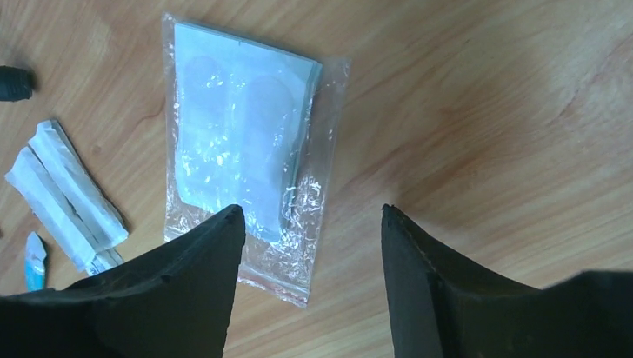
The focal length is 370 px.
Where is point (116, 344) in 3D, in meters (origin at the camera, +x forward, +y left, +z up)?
(0.062, 0.033, -0.027)

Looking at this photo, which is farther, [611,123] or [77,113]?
[77,113]

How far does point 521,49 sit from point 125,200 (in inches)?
8.56

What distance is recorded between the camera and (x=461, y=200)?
14.1 cm

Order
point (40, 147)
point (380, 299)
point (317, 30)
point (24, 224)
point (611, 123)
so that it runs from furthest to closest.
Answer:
point (24, 224), point (40, 147), point (380, 299), point (317, 30), point (611, 123)

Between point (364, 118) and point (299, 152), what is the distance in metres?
0.031

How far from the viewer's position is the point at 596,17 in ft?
0.342

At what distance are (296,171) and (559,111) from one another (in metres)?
0.100

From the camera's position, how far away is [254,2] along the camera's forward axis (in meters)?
0.145

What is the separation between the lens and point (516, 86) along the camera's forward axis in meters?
0.119

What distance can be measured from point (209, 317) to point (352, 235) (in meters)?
0.078

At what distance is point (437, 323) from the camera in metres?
0.067

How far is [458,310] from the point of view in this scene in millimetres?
56

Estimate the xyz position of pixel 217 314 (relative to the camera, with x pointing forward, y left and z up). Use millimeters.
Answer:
(115, 30, -41)

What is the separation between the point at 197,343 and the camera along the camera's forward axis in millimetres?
97

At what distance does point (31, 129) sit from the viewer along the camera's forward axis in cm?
23.7

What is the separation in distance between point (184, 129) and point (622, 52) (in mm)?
168

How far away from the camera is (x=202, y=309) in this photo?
101 mm

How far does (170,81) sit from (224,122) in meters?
0.038

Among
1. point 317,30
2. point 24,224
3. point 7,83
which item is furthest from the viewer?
point 24,224

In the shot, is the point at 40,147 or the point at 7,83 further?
the point at 40,147

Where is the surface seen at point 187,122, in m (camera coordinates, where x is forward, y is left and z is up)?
(0.174, 0.060, 0.026)

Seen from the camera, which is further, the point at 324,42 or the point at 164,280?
the point at 324,42
